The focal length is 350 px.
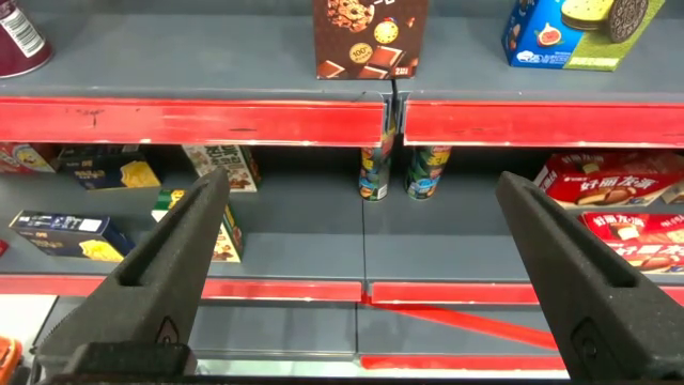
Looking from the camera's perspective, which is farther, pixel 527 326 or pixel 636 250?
pixel 527 326

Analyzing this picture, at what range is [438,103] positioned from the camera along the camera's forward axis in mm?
314

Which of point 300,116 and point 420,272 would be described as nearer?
point 300,116

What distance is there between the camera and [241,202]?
713 mm

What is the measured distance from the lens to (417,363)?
92.5 centimetres

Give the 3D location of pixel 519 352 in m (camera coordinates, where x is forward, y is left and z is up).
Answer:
(0.895, -0.464, -0.416)

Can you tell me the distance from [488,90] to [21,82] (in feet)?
1.380

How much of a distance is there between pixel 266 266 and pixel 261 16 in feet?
1.351

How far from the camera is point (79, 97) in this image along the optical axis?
31.6 centimetres

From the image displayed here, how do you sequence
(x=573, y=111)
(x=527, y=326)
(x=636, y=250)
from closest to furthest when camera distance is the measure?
(x=573, y=111), (x=636, y=250), (x=527, y=326)

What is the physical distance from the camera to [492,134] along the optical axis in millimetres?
328

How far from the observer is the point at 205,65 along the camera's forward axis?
0.333m

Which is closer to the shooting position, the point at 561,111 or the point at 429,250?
the point at 561,111

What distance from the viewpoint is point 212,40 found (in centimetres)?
35.8

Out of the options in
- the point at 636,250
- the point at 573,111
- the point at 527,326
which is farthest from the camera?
the point at 527,326

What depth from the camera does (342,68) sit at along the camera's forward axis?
31.8 centimetres

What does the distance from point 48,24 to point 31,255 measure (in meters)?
0.477

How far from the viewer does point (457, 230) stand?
661 mm

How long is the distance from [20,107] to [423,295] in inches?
23.49

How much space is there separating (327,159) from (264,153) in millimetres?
146

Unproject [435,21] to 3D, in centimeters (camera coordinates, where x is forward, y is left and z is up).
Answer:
(37.8, -10.3, 18.4)

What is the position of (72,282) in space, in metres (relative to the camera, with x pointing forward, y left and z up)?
(0.633, 0.490, -0.167)

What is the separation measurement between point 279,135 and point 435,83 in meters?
0.155
